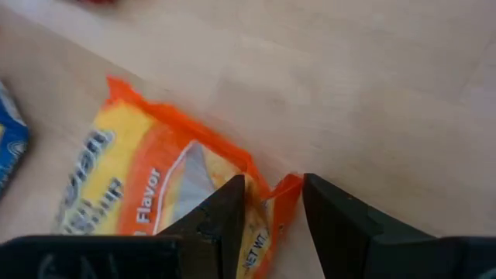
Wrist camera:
Input: Should the end effector go left or right so it's aligned with the yellow-and-blue noodle packet located at column 14, row 132?
Output: Left.
Input: Along the gripper's pointing direction, would the yellow-and-blue noodle packet located at column 14, row 132 lie beyond a 11 centimetres advance? (yes/no)
Output: No.
